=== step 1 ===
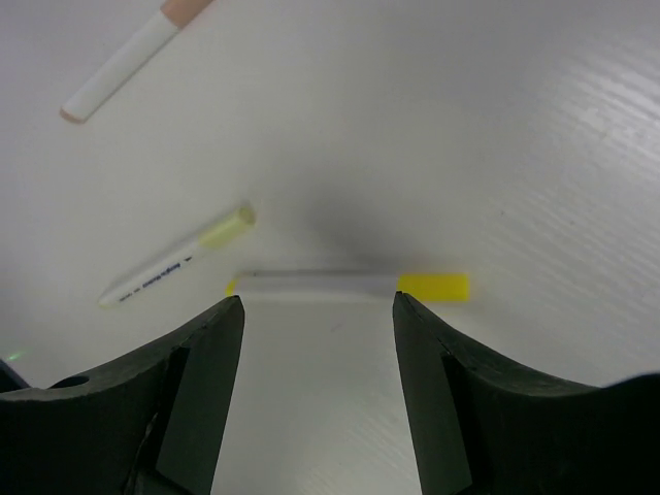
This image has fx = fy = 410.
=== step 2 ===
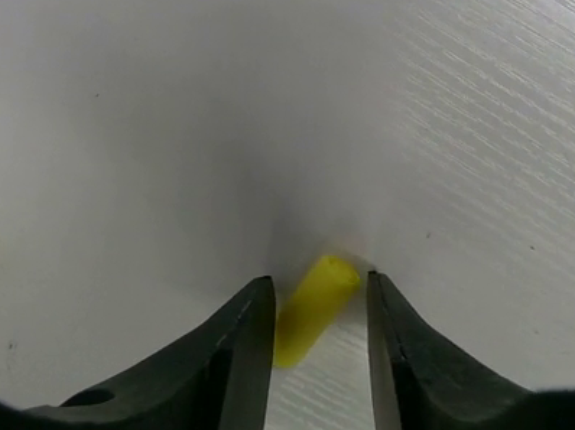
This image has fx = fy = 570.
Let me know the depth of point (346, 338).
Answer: 0.159 meters
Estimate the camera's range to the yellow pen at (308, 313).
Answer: 0.153 meters
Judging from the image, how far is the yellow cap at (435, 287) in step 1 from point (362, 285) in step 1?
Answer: 0.035 meters
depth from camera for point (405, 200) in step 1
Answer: 0.184 meters
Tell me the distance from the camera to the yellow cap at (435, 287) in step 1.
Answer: 0.179 meters
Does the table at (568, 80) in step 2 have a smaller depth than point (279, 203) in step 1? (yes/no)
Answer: yes
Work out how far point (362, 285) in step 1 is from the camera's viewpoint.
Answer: 0.196 meters
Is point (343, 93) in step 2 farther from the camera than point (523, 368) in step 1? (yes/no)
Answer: yes
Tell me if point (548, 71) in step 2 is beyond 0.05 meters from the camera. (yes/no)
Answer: yes
